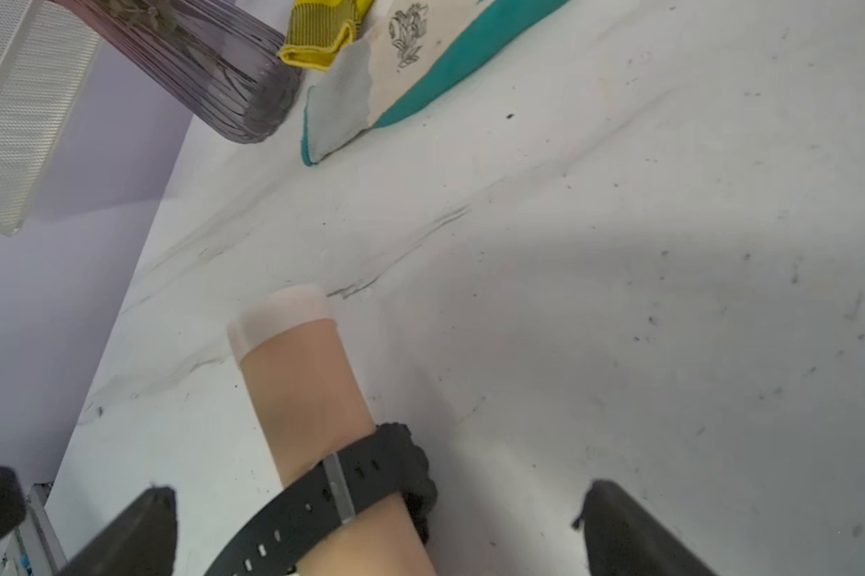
Measured along the approach axis, the fingertips are short of the black rubber-strapped watch by 2.4 inches.
